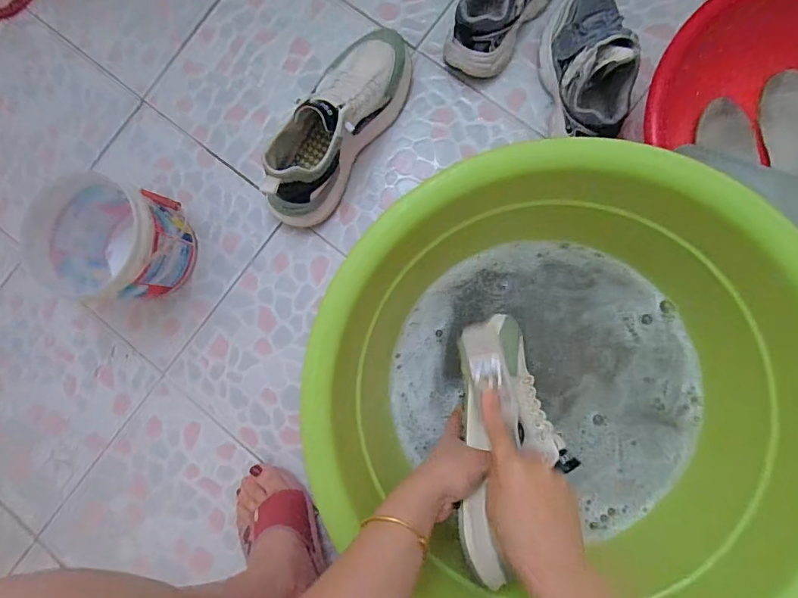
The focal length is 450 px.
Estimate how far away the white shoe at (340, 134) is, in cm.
58.7
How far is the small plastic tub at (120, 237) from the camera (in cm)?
58.7
